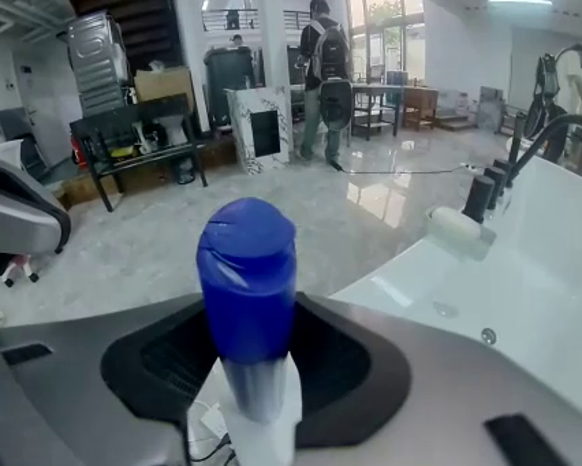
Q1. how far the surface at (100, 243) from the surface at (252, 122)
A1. About 5.4 feet

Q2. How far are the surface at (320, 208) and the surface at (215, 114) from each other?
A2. About 6.0 feet

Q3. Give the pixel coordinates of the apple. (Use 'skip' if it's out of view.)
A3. skip

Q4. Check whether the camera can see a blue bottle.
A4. Yes

